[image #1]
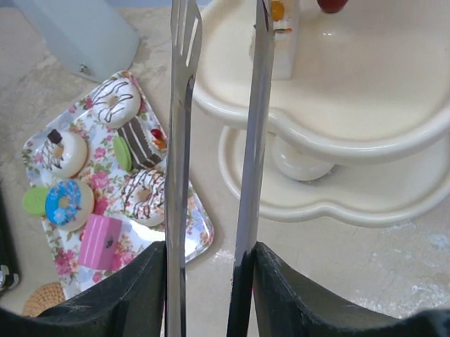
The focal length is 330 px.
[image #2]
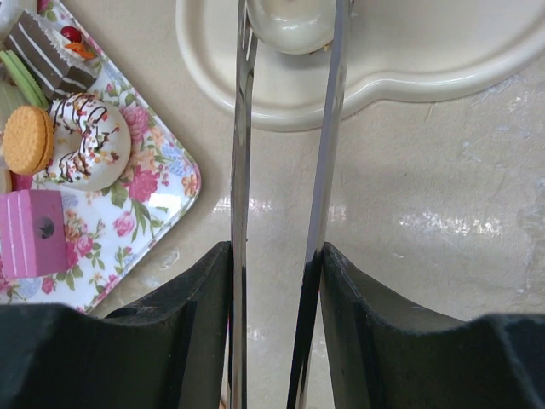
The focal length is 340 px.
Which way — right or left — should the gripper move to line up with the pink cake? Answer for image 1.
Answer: left
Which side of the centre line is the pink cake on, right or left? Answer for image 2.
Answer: left
